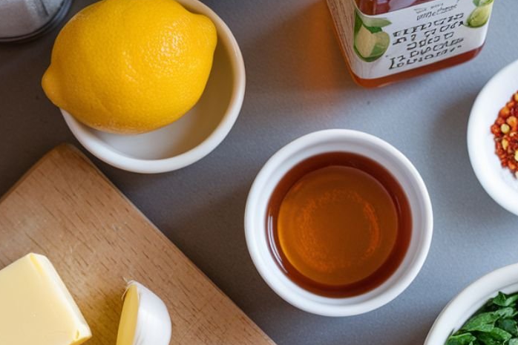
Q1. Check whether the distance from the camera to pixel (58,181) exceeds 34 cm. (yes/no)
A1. yes

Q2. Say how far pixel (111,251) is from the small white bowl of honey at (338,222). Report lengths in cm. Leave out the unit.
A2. 10.8

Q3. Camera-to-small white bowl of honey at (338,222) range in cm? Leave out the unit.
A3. 64.5

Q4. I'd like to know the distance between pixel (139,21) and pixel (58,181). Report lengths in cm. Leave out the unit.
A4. 9.5

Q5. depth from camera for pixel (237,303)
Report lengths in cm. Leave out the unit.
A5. 65.4

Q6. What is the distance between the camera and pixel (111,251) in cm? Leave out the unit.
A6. 64.5

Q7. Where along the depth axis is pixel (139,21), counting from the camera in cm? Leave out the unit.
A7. 59.2

